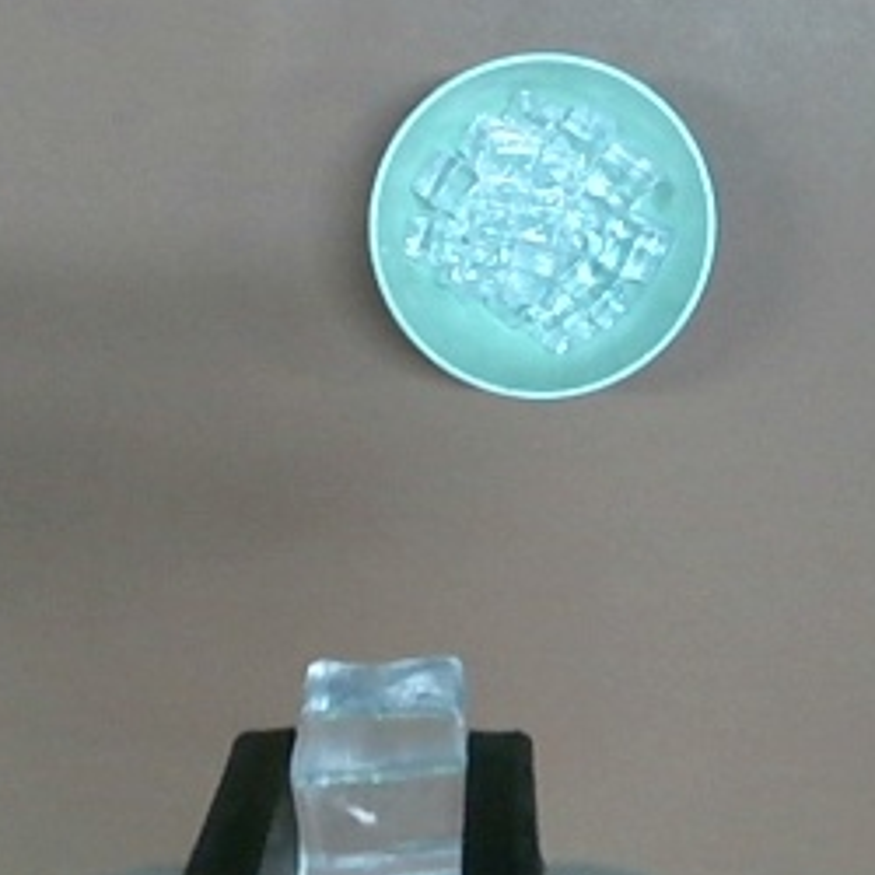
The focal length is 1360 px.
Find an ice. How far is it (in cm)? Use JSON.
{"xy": [379, 761], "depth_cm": 14.3}
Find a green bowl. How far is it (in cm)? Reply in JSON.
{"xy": [467, 341], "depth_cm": 55.6}
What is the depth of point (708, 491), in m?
0.596
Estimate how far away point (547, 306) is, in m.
0.560
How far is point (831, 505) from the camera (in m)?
0.597
